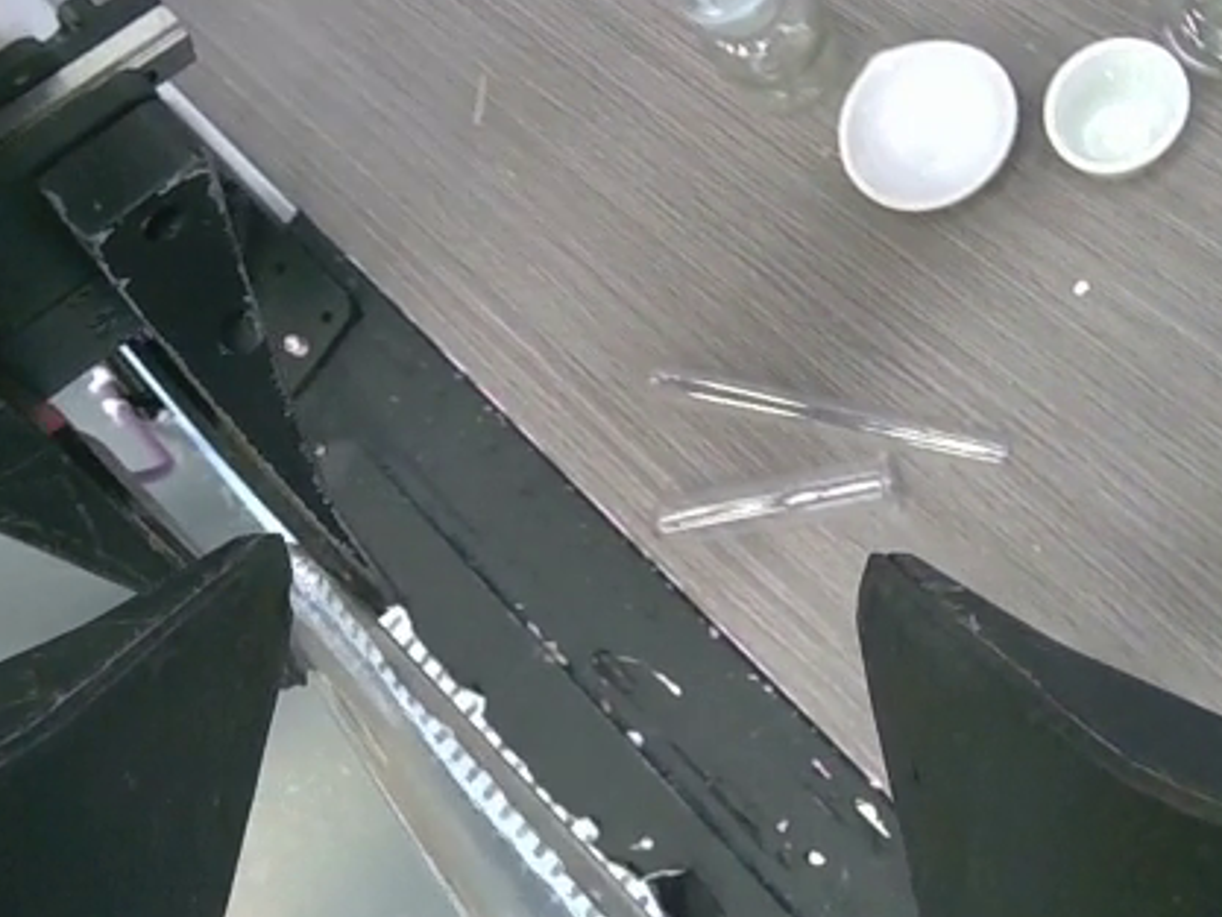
Prompt: Please work out how wide the white dish at pixel column 927, row 118 is.
[A] 4.1 cm [B] 6.4 cm
Response: [B]

Prompt: What's the camera's distance to the white dish at pixel column 927, row 118?
[A] 43.3 cm [B] 29.1 cm
Response: [A]

